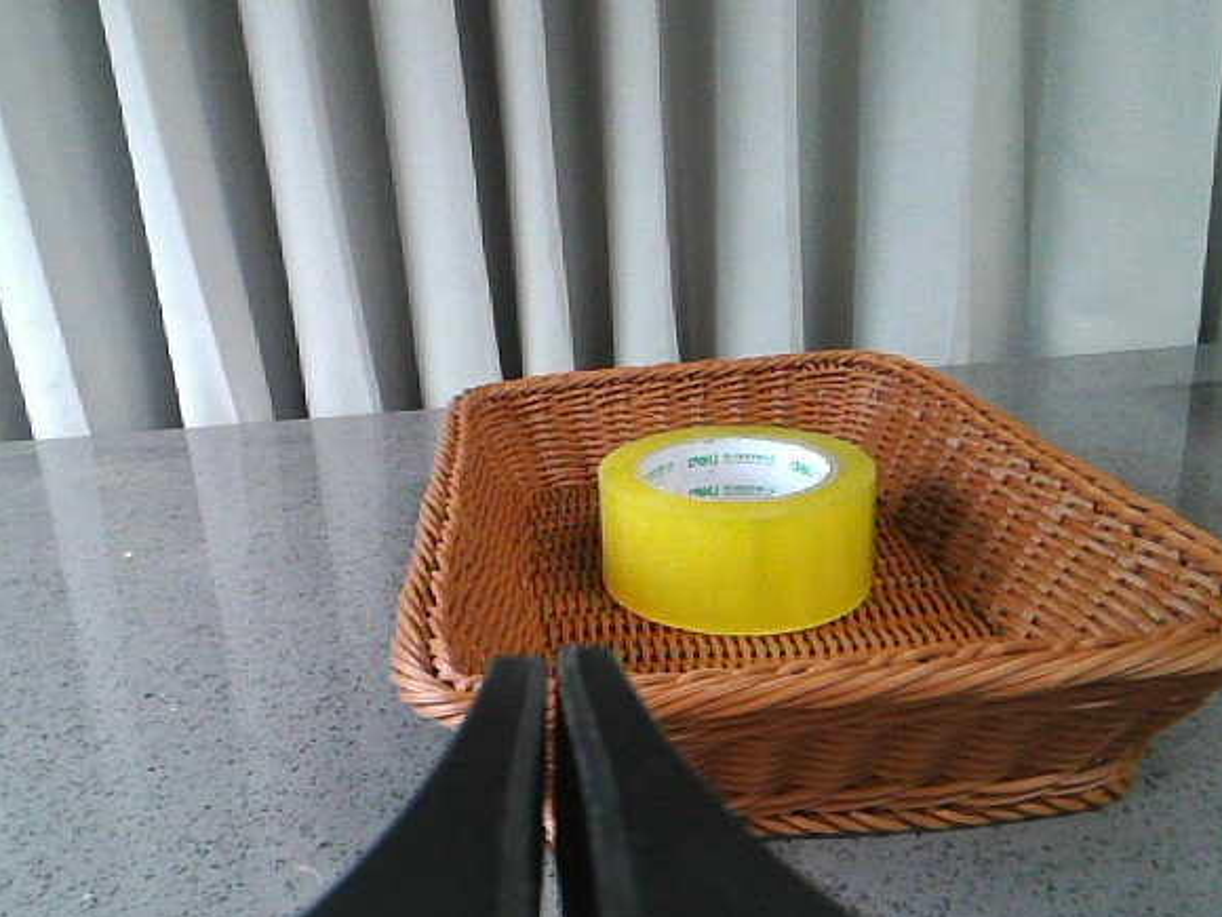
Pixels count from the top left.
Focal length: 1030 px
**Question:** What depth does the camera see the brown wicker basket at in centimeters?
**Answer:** 36.4cm

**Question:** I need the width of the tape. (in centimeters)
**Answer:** 10.7cm

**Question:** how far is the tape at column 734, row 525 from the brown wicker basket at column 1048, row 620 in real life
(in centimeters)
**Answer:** 11.3cm

